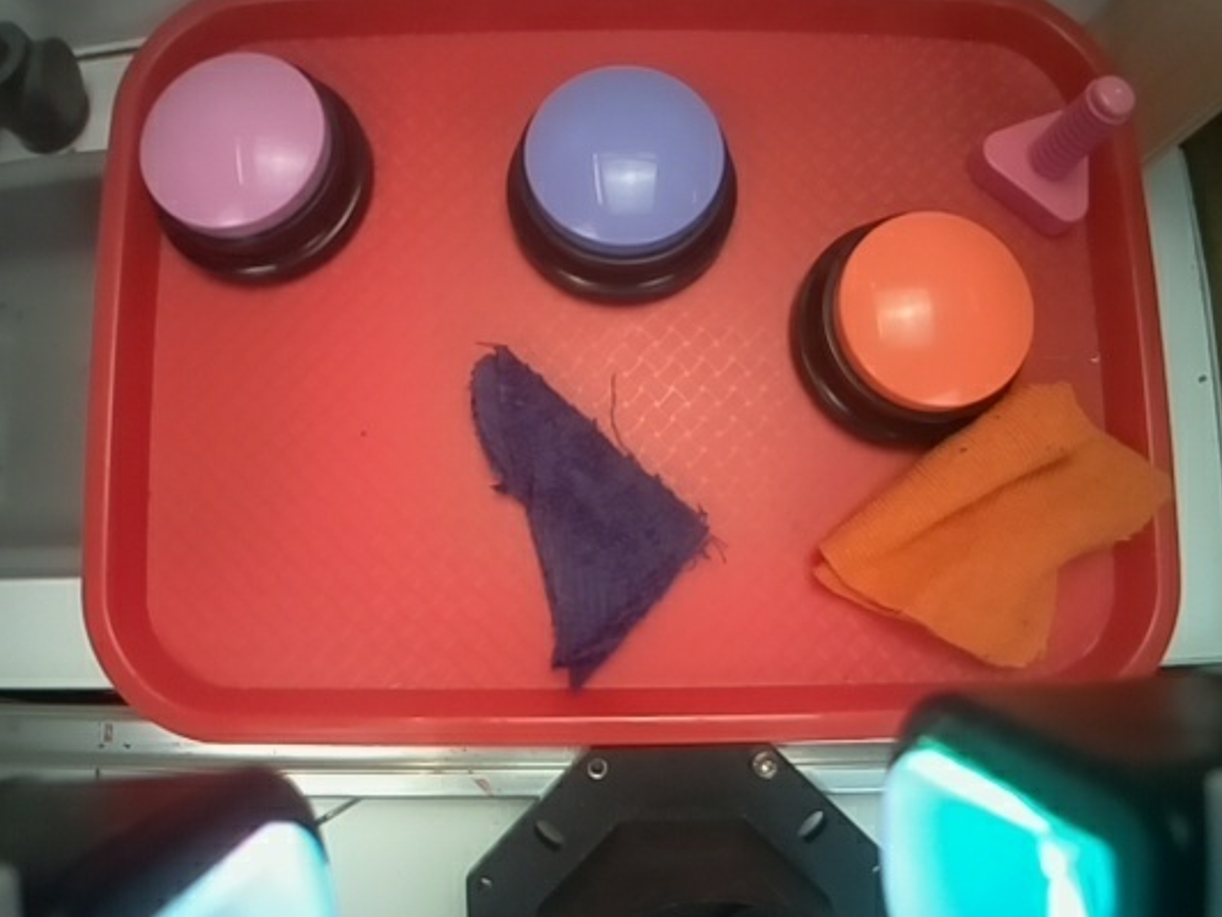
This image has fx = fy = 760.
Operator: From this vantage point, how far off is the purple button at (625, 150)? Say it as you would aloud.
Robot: twenty-seven centimetres
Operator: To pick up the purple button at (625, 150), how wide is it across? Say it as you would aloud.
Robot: seven centimetres
